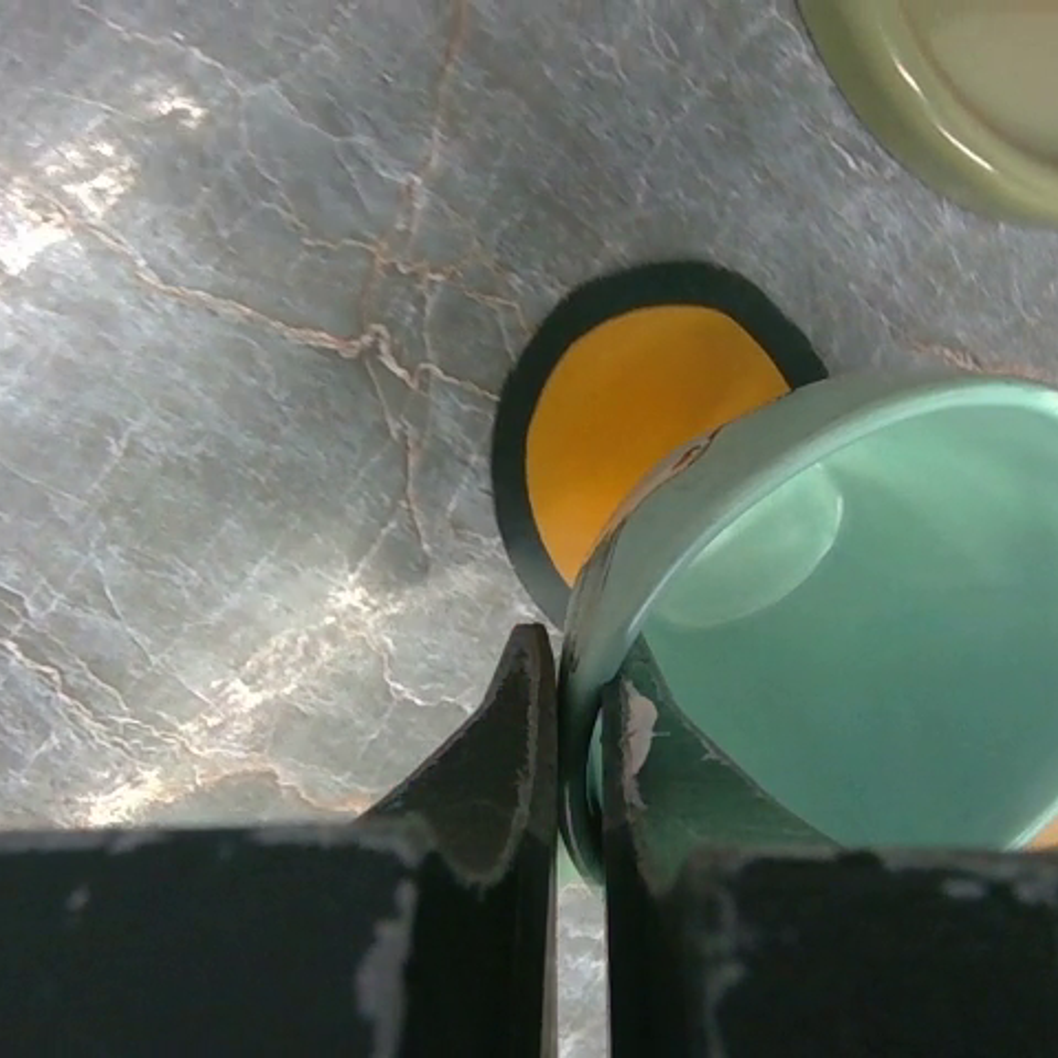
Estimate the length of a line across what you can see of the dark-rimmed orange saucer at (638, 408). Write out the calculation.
Physical size ≈ 7.4 cm
Opposite edges: (498, 520), (751, 282)
Apparent size = sqrt((751 - 498)^2 + (520 - 282)^2) = 347 px
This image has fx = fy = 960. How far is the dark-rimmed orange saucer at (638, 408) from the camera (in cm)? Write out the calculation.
Distance = focal length * physical size / apparent size = 960 * 7.4 / 347 = 20.5 cm
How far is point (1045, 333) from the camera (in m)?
0.231
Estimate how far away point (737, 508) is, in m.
0.111
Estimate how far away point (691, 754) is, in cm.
9.3
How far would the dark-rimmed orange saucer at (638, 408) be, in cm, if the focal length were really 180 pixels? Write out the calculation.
Distance = focal length * physical size / apparent size = 180 * 7.4 / 347 = 3.8 cm
